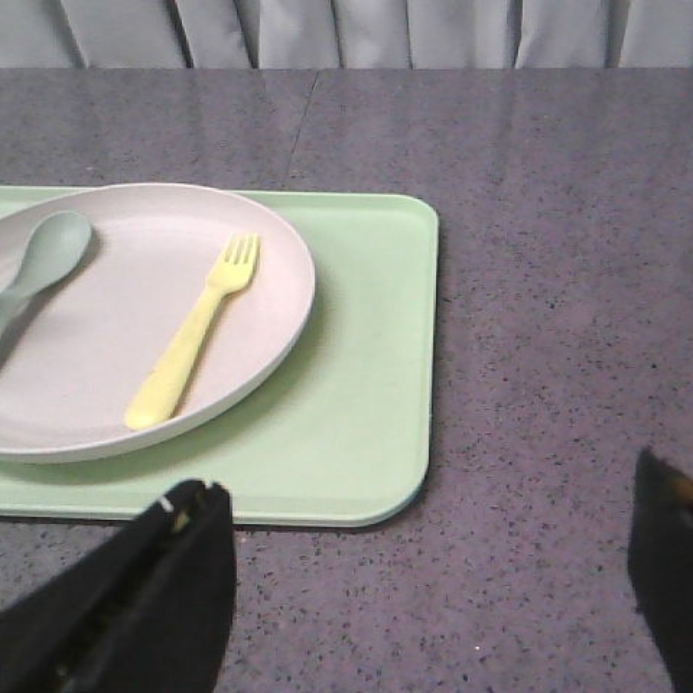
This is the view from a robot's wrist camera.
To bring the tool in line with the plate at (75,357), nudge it left.
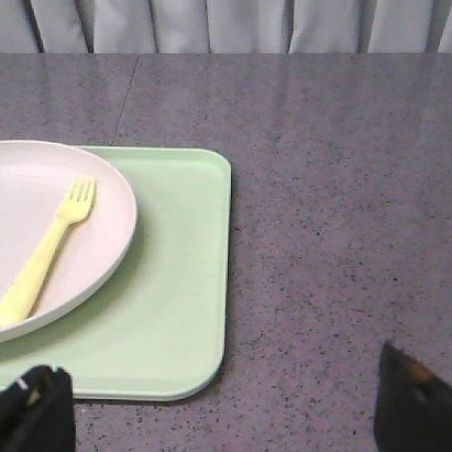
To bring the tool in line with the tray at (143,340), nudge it left.
